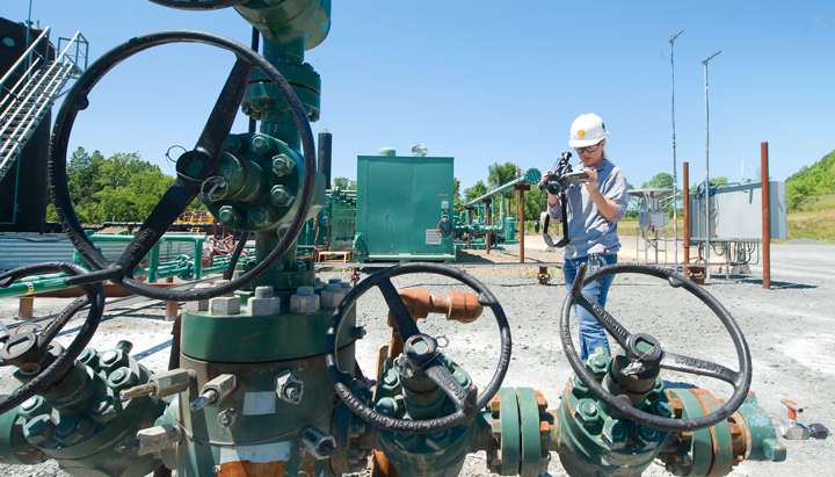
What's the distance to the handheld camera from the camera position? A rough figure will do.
about 345 centimeters
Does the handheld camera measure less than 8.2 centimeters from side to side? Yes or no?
no
